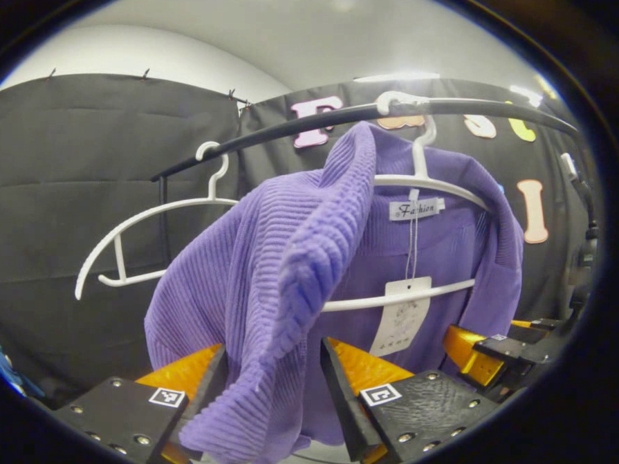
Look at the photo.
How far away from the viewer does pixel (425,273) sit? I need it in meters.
About 0.166 m.
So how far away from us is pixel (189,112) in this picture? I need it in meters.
0.976 m.
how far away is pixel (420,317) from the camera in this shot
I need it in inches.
I'd estimate 6.4 in.
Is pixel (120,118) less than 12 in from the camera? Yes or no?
no
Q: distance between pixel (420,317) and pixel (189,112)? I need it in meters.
~1.435 m
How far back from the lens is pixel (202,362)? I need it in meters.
Depth: 0.088 m.
